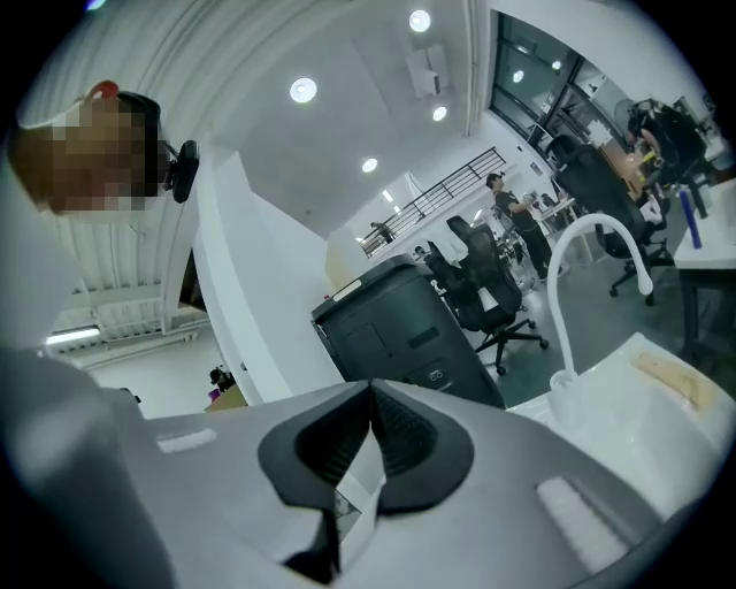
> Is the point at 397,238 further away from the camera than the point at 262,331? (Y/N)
Y
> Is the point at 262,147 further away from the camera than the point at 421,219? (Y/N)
N
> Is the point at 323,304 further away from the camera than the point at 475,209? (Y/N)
N
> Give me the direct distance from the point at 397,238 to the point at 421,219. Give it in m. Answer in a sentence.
distance from the point at 397,238 to the point at 421,219 is roughly 1.03 meters
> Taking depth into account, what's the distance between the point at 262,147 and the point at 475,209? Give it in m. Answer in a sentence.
The distance separating the point at 262,147 and the point at 475,209 is roughly 6.34 meters.
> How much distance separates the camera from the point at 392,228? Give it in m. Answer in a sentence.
The depth of the point at 392,228 is 5.96 meters.
